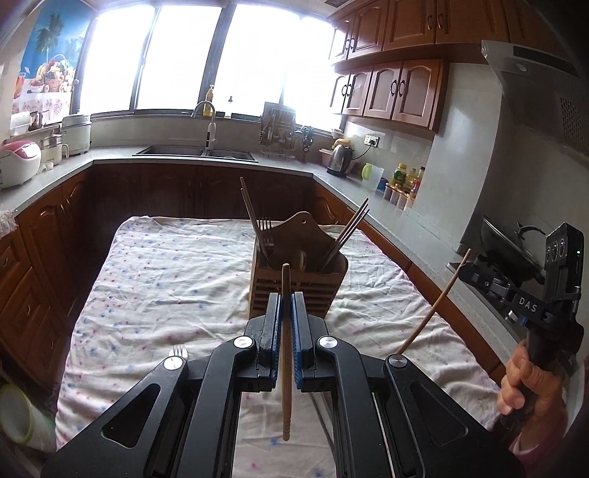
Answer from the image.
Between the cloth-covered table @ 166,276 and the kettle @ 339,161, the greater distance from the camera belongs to the kettle.
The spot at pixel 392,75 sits 972 mm from the camera.
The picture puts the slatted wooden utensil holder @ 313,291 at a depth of 366 mm.
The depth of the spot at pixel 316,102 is 1826 mm.
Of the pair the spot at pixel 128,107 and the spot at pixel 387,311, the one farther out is the spot at pixel 128,107.
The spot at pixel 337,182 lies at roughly 1315 mm from the camera.
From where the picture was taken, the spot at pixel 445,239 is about 819 mm away.
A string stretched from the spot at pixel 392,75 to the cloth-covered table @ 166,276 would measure 1502 mm.
